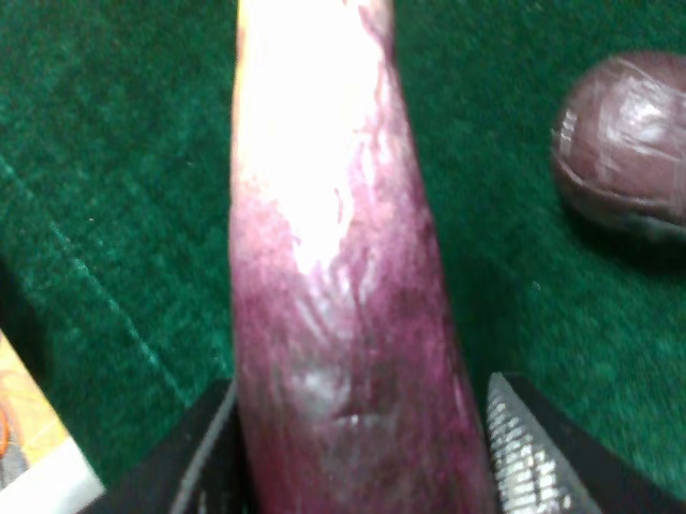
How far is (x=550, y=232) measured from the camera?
247mm

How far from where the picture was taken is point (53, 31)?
0.305 m

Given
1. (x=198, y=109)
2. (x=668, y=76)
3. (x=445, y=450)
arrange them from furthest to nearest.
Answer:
1. (x=198, y=109)
2. (x=668, y=76)
3. (x=445, y=450)

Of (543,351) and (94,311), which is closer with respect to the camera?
(543,351)

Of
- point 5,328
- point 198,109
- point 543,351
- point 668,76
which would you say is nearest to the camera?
point 668,76

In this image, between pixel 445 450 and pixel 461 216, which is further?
pixel 461 216

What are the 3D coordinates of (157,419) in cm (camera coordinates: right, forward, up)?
(-8.4, 29.4, -7.2)

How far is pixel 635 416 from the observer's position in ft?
0.786

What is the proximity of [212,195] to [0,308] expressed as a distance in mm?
123

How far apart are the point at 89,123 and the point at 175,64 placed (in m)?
0.050

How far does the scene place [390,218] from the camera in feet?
0.314

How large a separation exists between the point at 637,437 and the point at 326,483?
19.0cm

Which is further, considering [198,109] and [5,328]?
[5,328]

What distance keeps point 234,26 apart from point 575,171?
0.159 m

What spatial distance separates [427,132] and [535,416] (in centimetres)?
18.3

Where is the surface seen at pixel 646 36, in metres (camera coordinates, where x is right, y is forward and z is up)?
(0.109, 0.238, 0.080)

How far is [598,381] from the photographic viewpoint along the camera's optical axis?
24.3 centimetres

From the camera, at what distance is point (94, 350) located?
303 mm

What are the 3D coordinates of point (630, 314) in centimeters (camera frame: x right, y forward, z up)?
(10.4, 24.0, -2.1)

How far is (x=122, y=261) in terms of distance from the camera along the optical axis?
29.8cm

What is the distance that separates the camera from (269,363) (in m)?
0.093

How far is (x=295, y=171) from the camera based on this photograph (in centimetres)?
9.6

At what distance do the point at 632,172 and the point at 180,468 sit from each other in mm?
159
